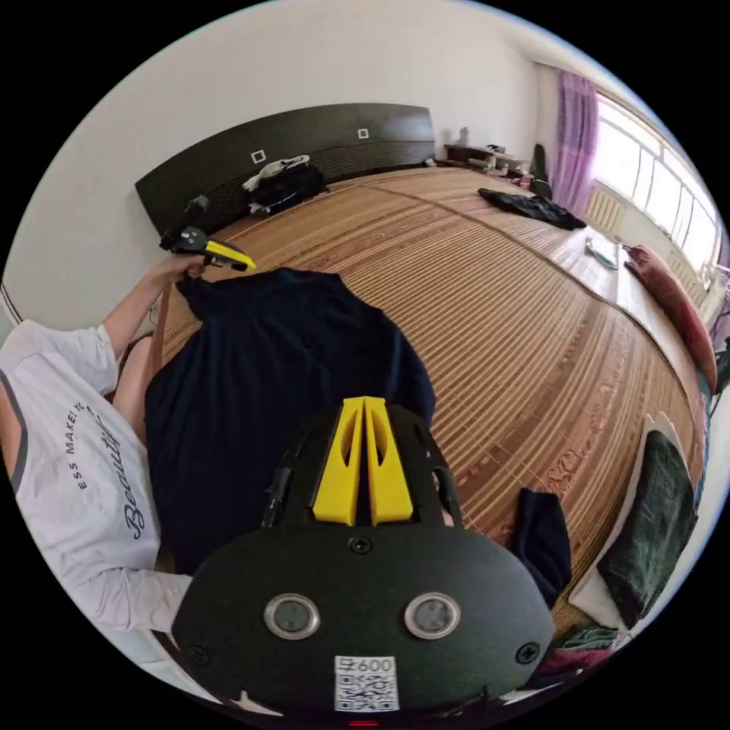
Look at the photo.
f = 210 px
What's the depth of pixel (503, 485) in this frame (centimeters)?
24.4 cm
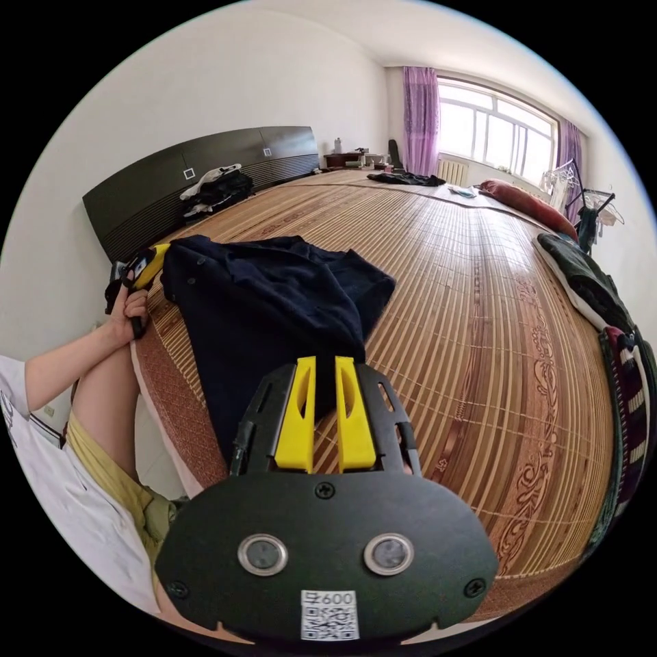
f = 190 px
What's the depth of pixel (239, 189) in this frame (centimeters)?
88.7 cm
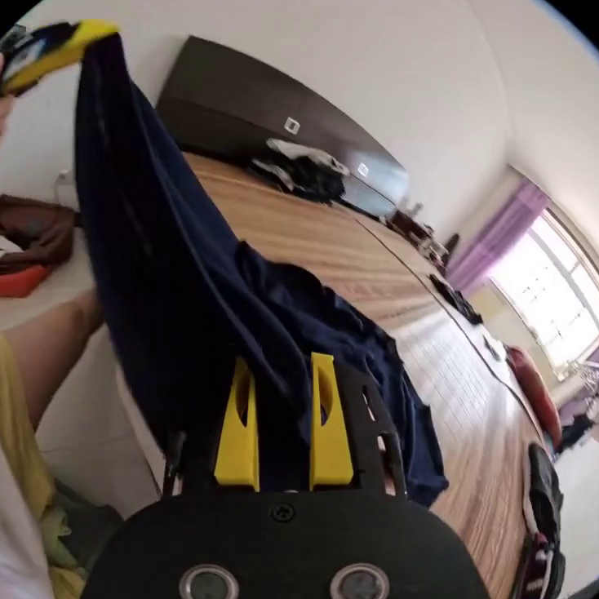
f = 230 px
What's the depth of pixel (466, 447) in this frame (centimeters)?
39.7 cm
